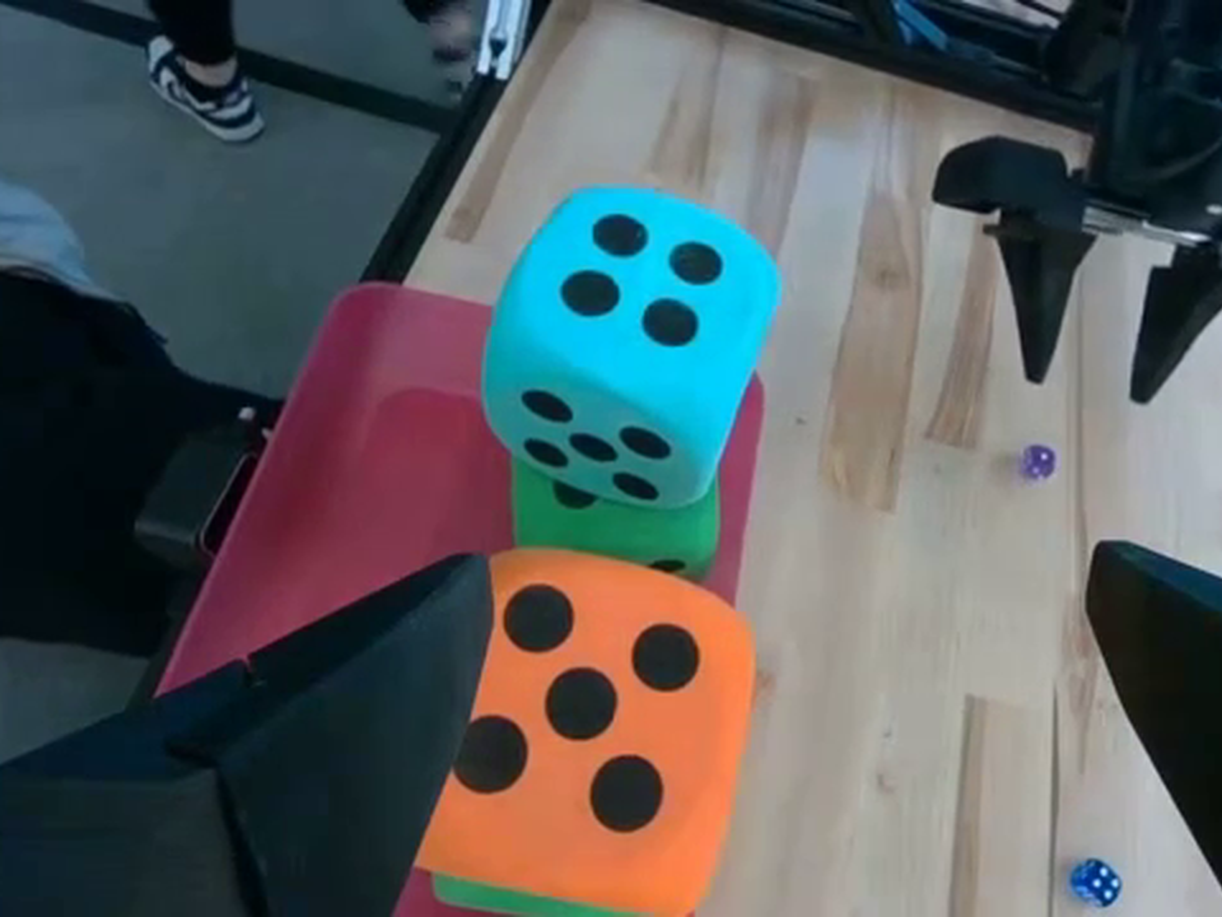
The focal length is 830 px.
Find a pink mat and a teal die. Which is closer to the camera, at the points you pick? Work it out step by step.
Pink mat: at (342, 444), depth ≈ 36.8 cm
Teal die: at (622, 317), depth ≈ 24.7 cm
Compare the depths: 24.7 < 36.8
Closer: teal die
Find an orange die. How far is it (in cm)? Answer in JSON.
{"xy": [589, 727], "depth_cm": 19.4}
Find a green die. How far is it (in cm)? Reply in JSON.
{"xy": [614, 533], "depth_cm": 30.4}
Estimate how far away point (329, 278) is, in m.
1.37
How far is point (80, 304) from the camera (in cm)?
67.8
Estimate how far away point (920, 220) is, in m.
0.51
